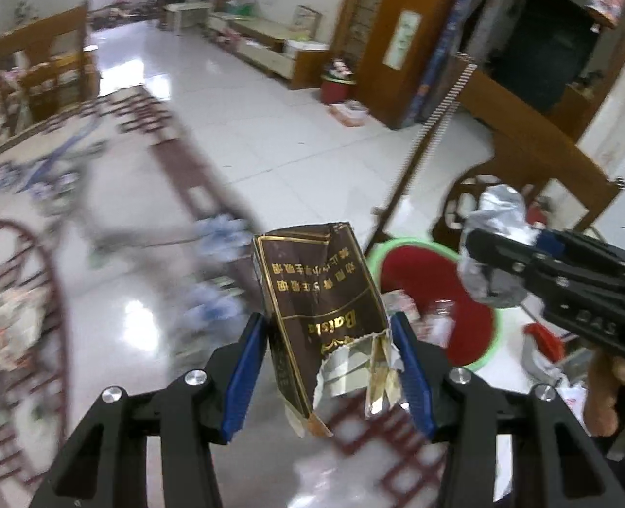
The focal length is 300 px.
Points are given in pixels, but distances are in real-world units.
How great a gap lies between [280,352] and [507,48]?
412.1 cm

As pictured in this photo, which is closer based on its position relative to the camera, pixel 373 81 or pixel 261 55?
pixel 373 81

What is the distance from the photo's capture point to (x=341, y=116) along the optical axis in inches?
79.59

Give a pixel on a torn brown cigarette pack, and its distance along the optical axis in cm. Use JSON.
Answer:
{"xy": [327, 318], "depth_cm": 11.4}

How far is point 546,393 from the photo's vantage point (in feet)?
0.190

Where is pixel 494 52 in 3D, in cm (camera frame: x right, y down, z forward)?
(205.9, -231.0, 236.6)

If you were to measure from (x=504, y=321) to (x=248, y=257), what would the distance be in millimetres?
1438

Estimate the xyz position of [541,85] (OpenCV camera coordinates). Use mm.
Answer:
(2680, -1979, 2317)

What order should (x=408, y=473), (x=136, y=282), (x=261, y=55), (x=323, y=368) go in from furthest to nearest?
(x=261, y=55) → (x=136, y=282) → (x=408, y=473) → (x=323, y=368)

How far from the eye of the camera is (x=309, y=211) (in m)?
1.432

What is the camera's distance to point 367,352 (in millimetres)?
107

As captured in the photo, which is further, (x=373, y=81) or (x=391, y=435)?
(x=373, y=81)

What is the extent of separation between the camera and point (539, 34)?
1.987m

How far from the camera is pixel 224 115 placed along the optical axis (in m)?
1.824

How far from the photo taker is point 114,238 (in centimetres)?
28.1

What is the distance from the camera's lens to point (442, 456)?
20.8cm

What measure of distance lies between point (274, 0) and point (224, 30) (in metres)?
0.654

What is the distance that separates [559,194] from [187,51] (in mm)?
3730
